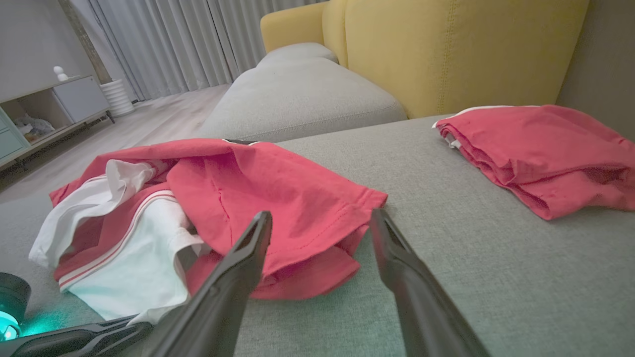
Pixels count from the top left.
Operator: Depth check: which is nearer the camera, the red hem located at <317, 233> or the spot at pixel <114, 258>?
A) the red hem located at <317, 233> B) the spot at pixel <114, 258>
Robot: A
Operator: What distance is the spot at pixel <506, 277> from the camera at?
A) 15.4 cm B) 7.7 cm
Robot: A
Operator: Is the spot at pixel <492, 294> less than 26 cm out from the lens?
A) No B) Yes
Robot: B
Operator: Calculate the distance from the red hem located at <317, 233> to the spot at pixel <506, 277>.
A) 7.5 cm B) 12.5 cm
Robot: B
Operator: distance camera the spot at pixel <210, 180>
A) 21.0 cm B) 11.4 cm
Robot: A
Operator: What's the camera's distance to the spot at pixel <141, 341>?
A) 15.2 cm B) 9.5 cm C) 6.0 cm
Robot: A
